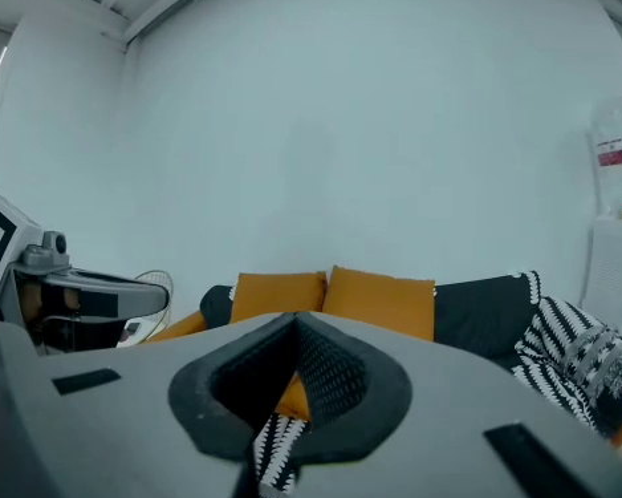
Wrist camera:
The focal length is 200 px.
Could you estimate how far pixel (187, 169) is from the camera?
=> 92.8 centimeters.
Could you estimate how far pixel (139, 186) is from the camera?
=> 104.5 centimeters.
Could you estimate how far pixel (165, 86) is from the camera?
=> 86.6 centimeters.
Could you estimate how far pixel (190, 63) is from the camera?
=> 79.3 centimeters.
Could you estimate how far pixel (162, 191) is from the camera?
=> 99.9 centimeters.
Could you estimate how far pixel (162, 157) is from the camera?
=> 95.9 centimeters.
